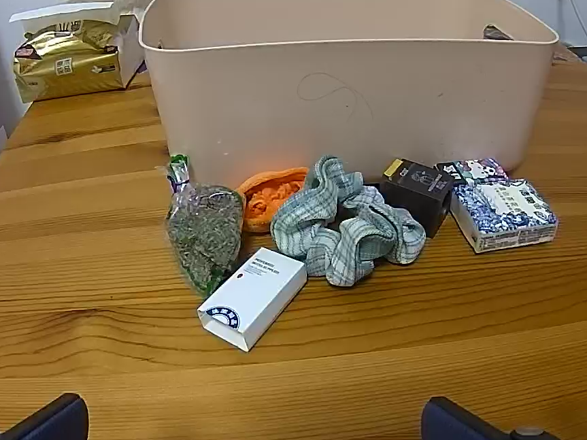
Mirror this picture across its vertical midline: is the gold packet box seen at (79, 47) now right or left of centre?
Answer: right
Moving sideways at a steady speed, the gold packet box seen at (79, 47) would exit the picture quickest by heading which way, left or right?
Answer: left
